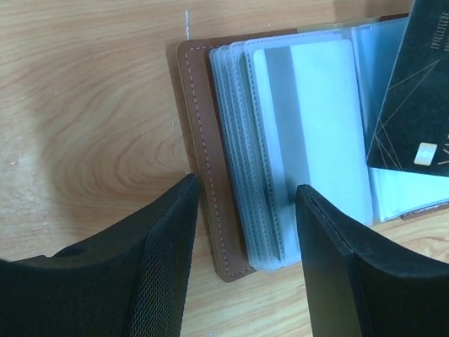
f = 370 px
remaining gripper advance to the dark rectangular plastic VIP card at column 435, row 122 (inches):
1.4
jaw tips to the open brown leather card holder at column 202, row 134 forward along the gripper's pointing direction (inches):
0.6
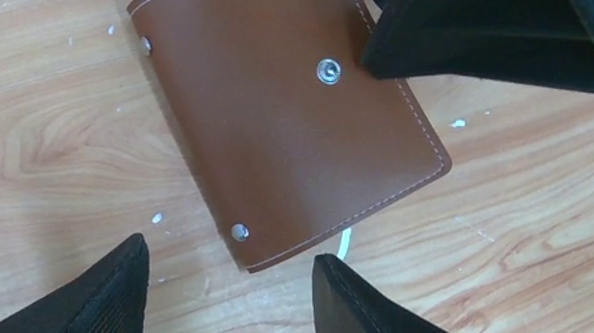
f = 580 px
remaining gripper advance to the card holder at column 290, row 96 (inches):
2.9
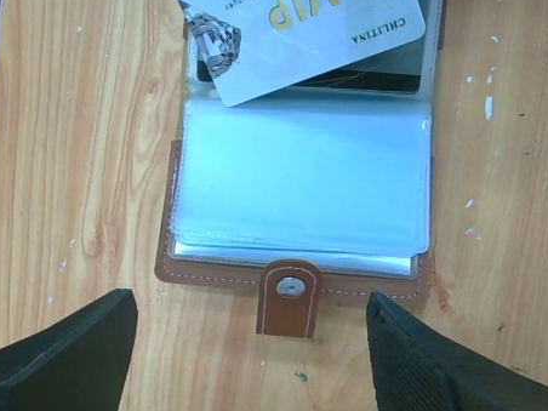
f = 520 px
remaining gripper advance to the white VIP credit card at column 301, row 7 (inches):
3.2
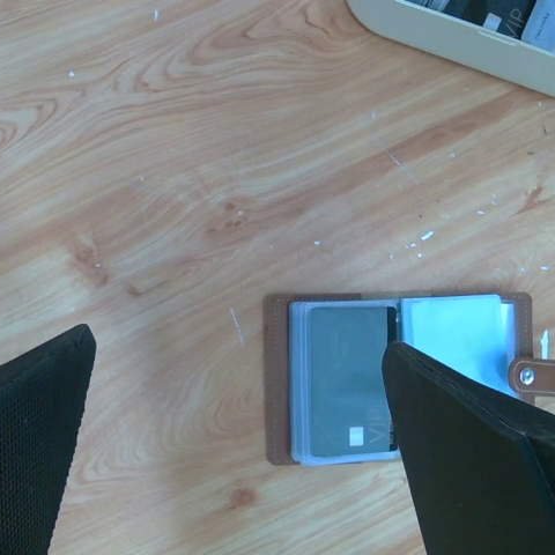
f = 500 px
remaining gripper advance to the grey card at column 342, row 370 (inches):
2.6
